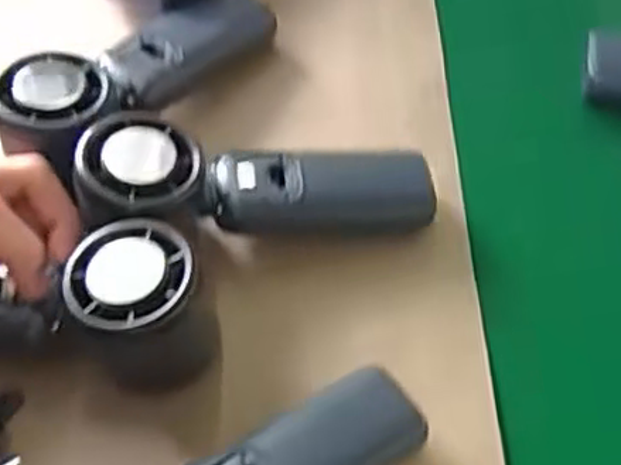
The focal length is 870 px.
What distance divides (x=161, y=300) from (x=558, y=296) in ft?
0.929

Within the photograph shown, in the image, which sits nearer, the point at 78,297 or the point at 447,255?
the point at 78,297

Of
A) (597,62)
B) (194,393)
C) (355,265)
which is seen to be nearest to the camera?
(194,393)

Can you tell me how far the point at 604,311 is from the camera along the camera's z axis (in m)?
0.523

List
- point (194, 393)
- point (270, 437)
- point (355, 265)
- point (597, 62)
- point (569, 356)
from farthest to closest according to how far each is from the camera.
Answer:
point (569, 356) > point (597, 62) > point (355, 265) > point (194, 393) > point (270, 437)

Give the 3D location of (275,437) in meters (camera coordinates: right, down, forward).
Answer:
(-0.014, 0.080, 0.334)

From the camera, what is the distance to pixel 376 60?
49.8cm

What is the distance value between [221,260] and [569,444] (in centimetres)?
26.4

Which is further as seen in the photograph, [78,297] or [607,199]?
[607,199]

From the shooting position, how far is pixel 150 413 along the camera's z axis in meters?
0.374

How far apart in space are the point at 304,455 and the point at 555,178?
0.273 m

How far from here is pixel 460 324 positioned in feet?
1.295

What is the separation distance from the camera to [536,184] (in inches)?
20.89

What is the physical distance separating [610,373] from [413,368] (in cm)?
20.2

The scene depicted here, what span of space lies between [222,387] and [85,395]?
60mm

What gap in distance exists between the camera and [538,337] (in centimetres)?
53.4

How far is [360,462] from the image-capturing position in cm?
34.1

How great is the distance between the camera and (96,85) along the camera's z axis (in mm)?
411

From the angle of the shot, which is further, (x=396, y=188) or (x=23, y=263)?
(x=396, y=188)

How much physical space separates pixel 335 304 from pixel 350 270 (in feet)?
0.074

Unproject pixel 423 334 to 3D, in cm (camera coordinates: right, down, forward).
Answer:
(5.2, 4.6, 39.0)

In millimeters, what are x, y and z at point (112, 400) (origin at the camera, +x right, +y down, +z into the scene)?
(-86, 73, 376)

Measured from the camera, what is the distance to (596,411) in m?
0.527
